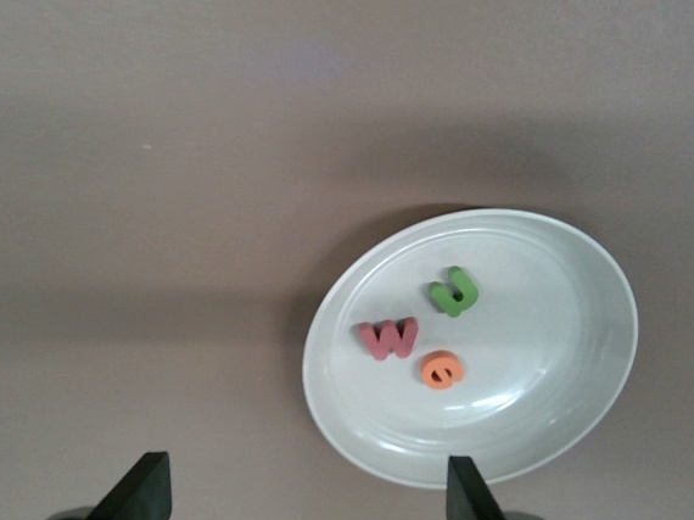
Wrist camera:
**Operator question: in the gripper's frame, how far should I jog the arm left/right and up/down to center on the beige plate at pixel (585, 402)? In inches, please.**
It's 6.6 in to the right and 1.1 in down in the gripper's frame.

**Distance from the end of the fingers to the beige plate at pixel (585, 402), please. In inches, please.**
That's about 8.6 in.

